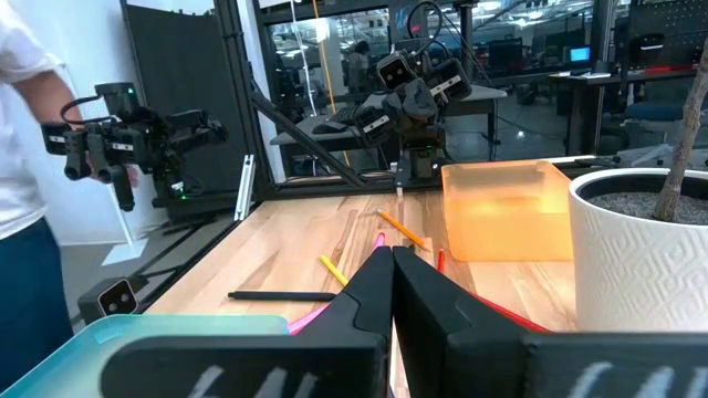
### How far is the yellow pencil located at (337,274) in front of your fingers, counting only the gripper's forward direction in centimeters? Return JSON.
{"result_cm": 31.2}

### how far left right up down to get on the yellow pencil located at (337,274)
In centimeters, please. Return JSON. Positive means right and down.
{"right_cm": -4.1, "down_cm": 20.5}

